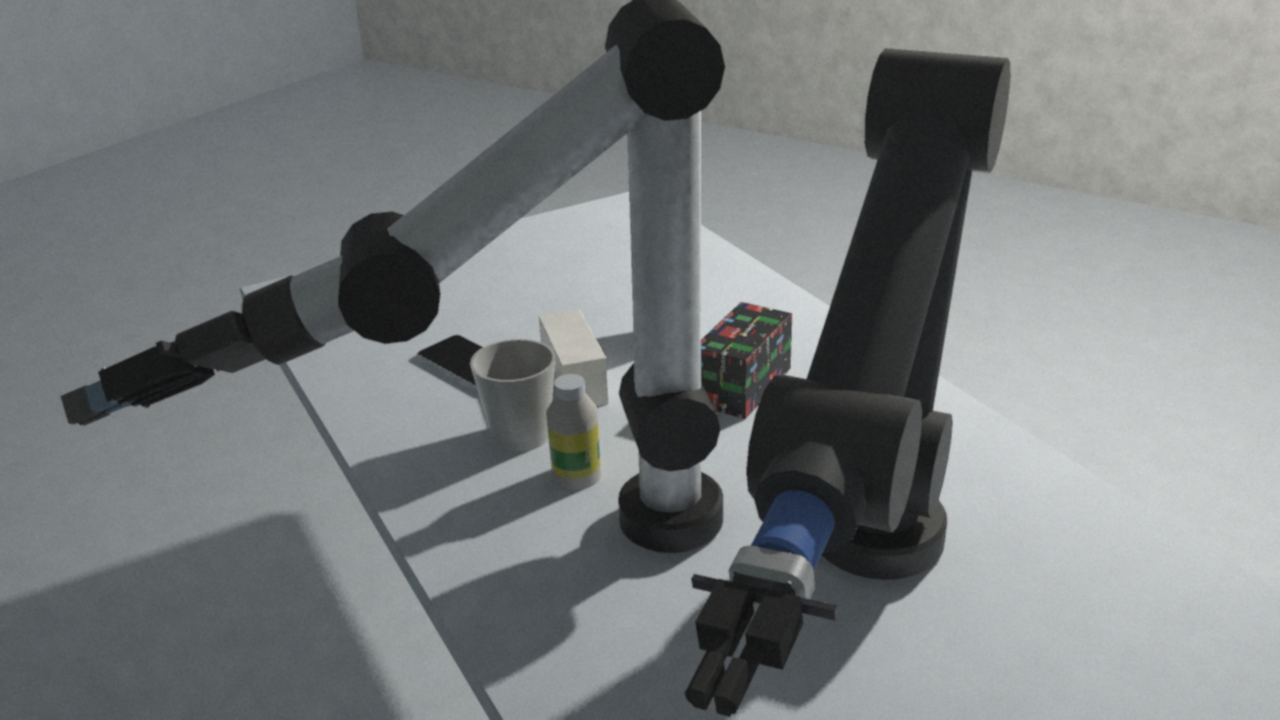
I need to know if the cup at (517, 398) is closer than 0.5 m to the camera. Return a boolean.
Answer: False
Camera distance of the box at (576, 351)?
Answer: 1.32 m or so.
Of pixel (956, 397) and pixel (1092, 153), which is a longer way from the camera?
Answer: Pixel (1092, 153) is deeper.
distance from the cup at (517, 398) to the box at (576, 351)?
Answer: My estimate is 0.13 m.
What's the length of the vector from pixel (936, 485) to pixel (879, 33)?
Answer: Best guess: 2.89 m.
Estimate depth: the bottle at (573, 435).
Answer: It's about 1.16 m away.
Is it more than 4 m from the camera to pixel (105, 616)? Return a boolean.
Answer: False
